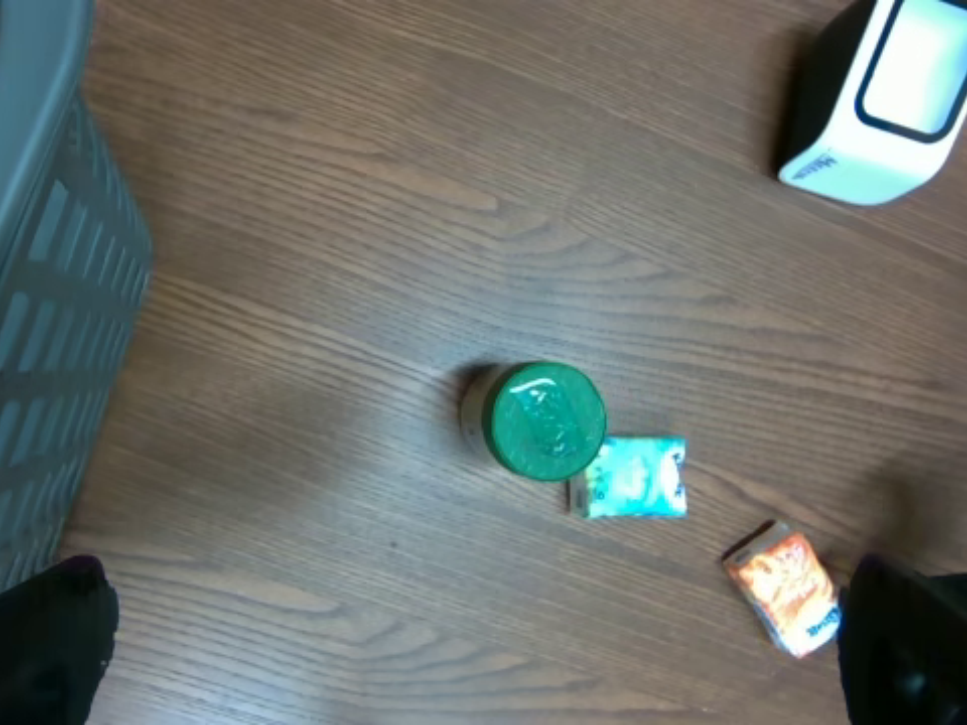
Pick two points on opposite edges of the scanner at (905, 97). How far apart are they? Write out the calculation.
Real size ≈ 11.0 cm
Endpoints: (804, 56), (965, 122)
Apparent size = √((965 − 804)² + (122 − 56)²) = 174 px
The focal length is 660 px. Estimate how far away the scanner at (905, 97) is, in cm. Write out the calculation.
Distance from the camera = focal length × real size ÷ apparent size = 660 × 11.0 ÷ 174 = 41.7 cm
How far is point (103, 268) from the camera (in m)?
0.275
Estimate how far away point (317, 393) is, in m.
0.418
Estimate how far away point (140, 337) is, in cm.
40.2
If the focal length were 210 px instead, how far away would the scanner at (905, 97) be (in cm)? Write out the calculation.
Distance from the camera = focal length × real size ÷ apparent size = 210 × 11.0 ÷ 174 = 13.3 cm
